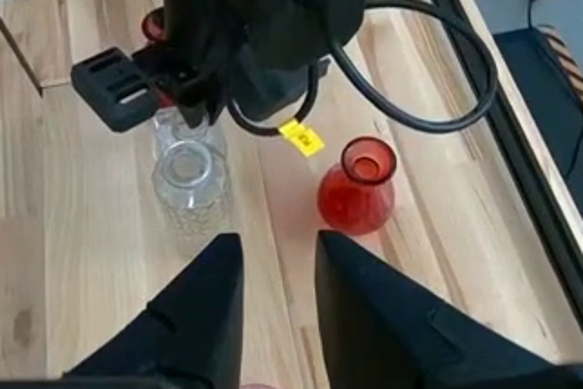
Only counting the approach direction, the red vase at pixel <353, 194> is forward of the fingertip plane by 343 mm.
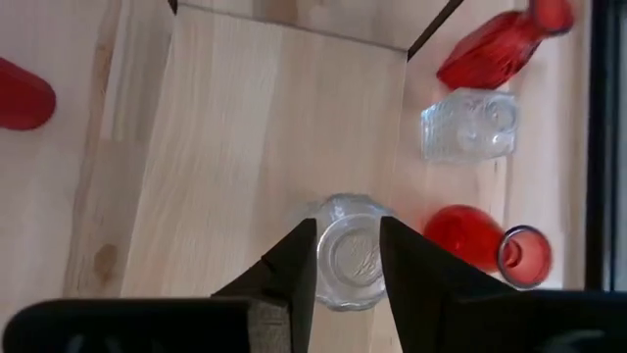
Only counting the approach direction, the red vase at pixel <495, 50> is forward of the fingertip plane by 191 mm.
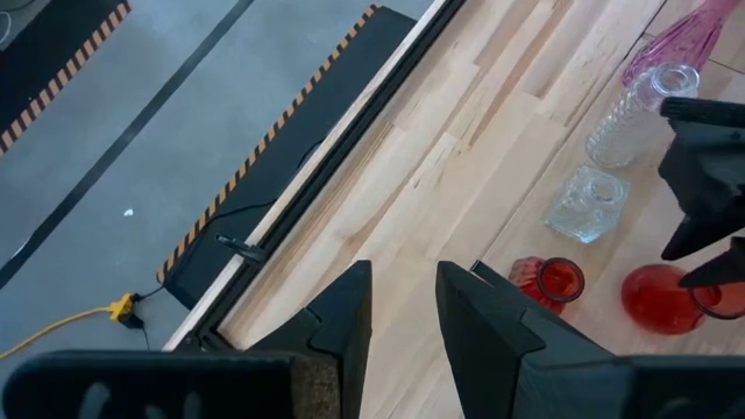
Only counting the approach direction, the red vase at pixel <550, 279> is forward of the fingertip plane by 204 mm.
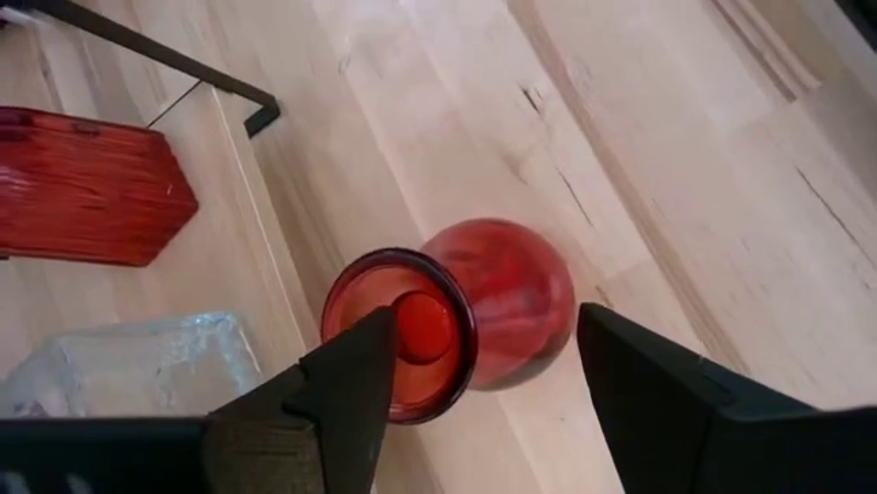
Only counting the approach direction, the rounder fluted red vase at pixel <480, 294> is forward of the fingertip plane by 24 mm.
